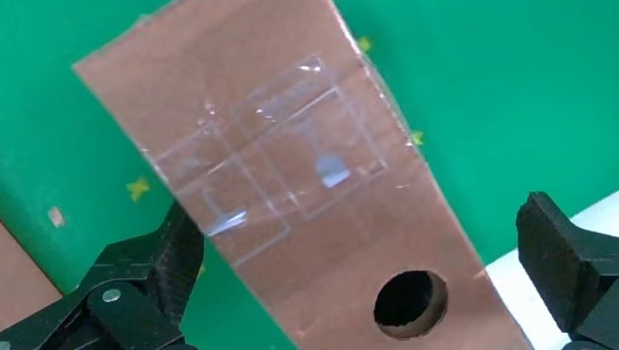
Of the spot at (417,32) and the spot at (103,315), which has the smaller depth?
the spot at (103,315)
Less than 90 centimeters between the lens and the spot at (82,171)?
yes
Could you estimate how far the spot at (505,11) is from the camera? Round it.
approx. 36 centimeters
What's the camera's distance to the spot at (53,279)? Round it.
approx. 39 centimeters
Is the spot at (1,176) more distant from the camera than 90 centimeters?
no
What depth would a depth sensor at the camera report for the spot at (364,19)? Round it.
approx. 35 centimeters
